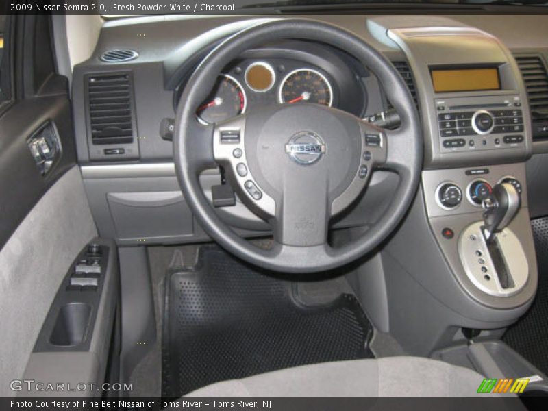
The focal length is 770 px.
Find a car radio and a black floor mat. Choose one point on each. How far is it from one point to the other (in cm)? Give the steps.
Car radio: at (479, 122), depth ≈ 145.9 cm
Black floor mat: at (248, 325), depth ≈ 176.3 cm
Offset in the image plane ≈ 61.9 cm
Depth offset = 176.3 − 145.9 = 30.4 cm
Straight-line distance = √(offset in the image plane² + depth offset²) = √(61.9² + 30.4²) = 69.0 cm
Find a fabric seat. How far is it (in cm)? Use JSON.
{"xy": [354, 379], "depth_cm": 118.5}
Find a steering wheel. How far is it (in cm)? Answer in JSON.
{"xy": [297, 157], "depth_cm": 125.8}
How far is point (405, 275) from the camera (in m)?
1.610
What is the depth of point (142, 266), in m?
1.742
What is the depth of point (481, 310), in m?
1.435
